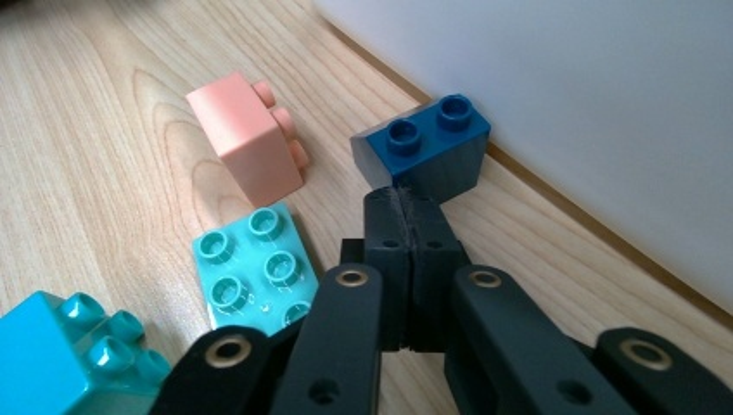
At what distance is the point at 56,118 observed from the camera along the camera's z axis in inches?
6.68

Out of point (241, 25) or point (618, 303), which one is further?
point (241, 25)

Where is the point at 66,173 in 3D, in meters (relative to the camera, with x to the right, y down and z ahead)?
(-0.121, -0.014, 0.152)

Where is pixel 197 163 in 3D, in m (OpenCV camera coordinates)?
(-0.065, -0.018, 0.146)

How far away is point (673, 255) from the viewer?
0.09m

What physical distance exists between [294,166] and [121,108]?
10.2cm

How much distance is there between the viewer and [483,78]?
0.348 feet

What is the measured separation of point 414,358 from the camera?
0.335ft

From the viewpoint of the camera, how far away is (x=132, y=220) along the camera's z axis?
136 mm

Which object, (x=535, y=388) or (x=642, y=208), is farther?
(x=642, y=208)

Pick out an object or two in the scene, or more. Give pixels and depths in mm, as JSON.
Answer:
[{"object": "pink brick", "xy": [246, 137], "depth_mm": 107}, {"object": "turquoise four-stud brick", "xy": [256, 267], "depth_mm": 110}, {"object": "dark blue brick", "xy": [424, 151], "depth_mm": 94}]

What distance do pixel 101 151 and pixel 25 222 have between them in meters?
0.04

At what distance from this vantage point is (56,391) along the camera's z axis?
77 millimetres

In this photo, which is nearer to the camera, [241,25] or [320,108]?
[320,108]

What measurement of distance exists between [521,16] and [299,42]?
0.398 ft

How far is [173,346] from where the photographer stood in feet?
0.36

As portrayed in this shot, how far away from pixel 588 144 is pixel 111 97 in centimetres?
19.4

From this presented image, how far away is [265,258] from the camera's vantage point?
0.363 ft
